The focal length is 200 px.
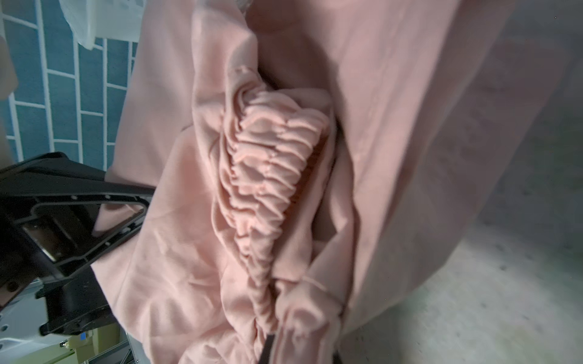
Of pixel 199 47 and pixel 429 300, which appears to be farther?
pixel 429 300

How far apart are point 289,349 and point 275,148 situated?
0.217 ft

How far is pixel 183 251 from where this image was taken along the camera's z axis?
143 millimetres

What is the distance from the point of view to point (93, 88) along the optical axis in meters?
0.435

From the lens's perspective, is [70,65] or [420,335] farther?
[70,65]

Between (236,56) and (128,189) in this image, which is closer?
(236,56)

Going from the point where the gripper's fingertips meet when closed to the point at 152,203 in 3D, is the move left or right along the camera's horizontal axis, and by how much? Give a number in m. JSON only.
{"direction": "left", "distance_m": 0.095}

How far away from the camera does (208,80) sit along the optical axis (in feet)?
0.348

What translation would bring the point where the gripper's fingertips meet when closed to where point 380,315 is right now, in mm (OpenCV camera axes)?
(63, 37, 57)

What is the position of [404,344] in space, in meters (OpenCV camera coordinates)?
(0.075, 0.101, 0.142)

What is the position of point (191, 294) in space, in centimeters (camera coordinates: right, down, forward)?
(-7.5, 7.1, 14.7)

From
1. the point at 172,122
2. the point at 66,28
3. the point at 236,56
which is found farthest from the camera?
the point at 66,28

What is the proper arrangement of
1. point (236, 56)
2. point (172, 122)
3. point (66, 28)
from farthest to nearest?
point (66, 28) → point (172, 122) → point (236, 56)

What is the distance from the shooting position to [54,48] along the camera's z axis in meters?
0.375

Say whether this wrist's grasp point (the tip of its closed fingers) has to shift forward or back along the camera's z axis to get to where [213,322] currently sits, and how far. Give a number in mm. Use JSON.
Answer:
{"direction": "forward", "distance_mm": 59}

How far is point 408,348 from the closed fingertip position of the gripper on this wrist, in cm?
10.5

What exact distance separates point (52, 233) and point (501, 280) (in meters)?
0.266

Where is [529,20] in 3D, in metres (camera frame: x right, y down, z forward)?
(0.107, -0.073, 0.094)

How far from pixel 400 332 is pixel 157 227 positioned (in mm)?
181

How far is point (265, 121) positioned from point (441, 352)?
0.167 metres

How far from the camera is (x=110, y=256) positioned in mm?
168

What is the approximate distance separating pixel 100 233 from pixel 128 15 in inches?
9.57

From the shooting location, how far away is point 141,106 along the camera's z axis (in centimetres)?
15.8

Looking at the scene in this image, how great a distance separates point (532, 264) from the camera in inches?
4.04

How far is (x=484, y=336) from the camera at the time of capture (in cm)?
11.7

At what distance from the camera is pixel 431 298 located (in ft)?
0.428

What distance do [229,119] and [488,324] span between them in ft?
0.567
